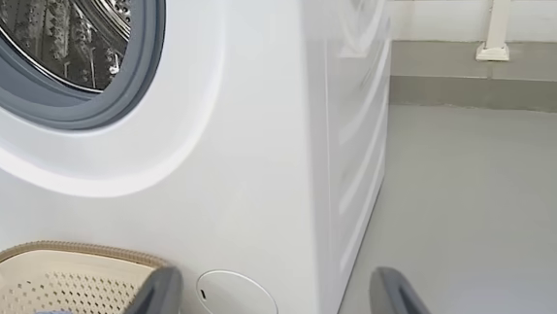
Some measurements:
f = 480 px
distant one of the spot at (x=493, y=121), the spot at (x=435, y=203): the spot at (x=493, y=121)
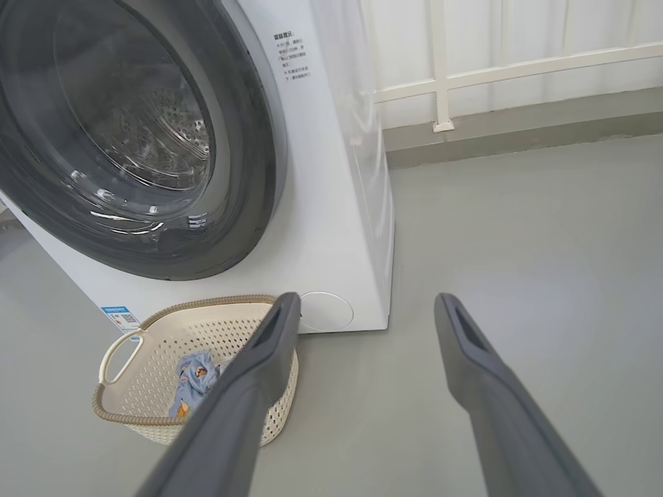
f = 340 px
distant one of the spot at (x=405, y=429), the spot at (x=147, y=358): the spot at (x=147, y=358)
